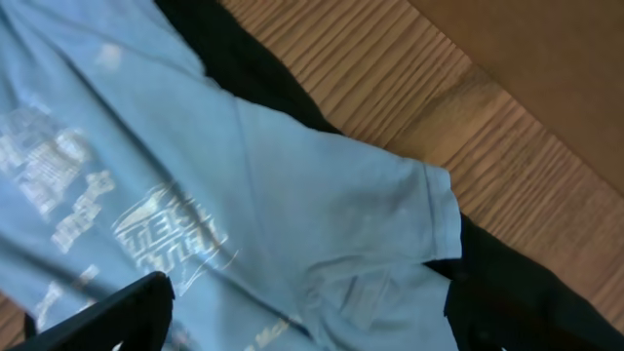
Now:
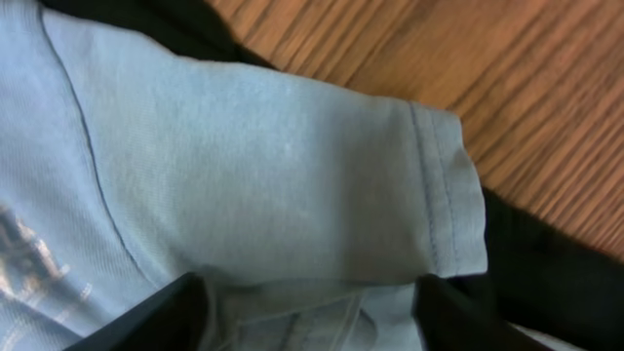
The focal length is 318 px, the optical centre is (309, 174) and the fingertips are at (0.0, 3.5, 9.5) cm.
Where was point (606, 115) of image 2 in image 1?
[528, 178]
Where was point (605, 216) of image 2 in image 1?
[529, 237]
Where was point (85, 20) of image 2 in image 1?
[254, 104]
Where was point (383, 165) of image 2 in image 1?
[408, 193]
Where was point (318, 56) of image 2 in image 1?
[369, 129]
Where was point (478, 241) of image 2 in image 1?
[457, 239]
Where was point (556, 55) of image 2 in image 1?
[499, 142]
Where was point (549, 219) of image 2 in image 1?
[498, 236]
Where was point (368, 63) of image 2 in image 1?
[397, 137]
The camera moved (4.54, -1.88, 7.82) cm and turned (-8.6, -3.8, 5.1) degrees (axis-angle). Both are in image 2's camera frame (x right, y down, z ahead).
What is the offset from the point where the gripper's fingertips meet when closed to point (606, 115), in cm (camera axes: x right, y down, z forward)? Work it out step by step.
In image 1: (528, 178)
Lens distortion: small
With the camera's turn undone = (528, 178) rotated by (8.6, 3.8, -5.1) degrees = (561, 107)
Shift in x = 561 - 606 = -45 px
Pixels from centre = 561 - 309 = 252 px
Depth = (focal length * move right - pixels from centre * move ahead) / shift = (318 * 4.54 - 252 * 7.82) / (-45) = (1443.72 - 1970.64) / (-45) = -526.92 / (-45) = 11.7 cm
Right of the camera ~ 11.1 cm
Down from the camera ~ -2.2 cm
Offset = (right, down, depth) - fingertips = (11.1, -2.2, 11.7) - (0.0, 3.5, 9.5) = (11.1, -5.7, 2.2) cm
Between the fingers? no
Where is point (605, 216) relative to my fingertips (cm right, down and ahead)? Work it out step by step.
In image 1: (529, 237)
Lens distortion: small
With the camera's turn undone = (529, 237) rotated by (8.6, 3.8, -5.1) degrees = (561, 169)
Shift in y = 169 - 216 = -47 px
Pixels from centre = 169 - 174 = -5 px
Depth = (focal length * move down - pixels from centre * move ahead) / shift = (318 * (-1.88) - (-5) * 7.82) / (-47) = (-597.84 - (-39.1)) / (-47) = -558.74 / (-47) = 11.9 cm
Right of the camera ~ 11.3 cm
Down from the camera ~ 1.6 cm
Offset = (right, down, depth) - fingertips = (11.3, 1.6, 11.9) - (0.0, 3.5, 9.5) = (11.3, -1.9, 2.4) cm
Between the fingers? no
